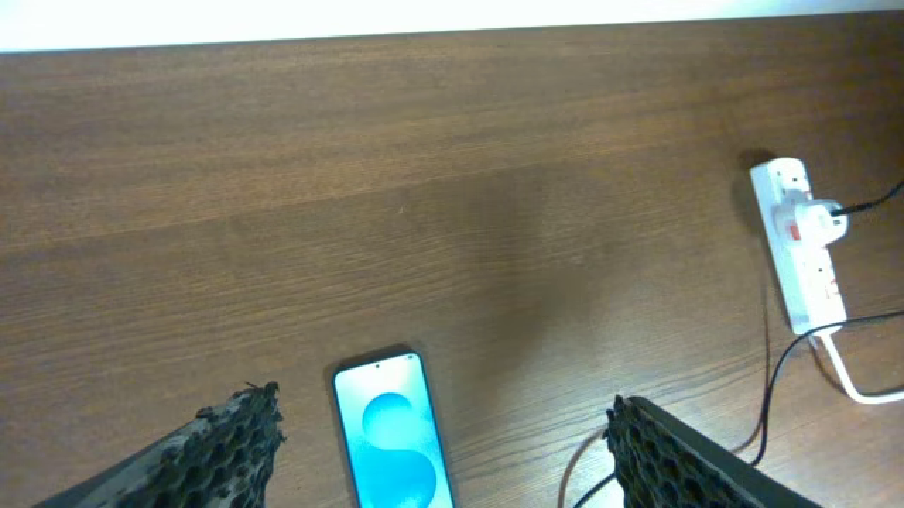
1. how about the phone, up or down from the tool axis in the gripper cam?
down
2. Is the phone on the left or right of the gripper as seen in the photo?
left
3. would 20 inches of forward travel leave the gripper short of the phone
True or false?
False.
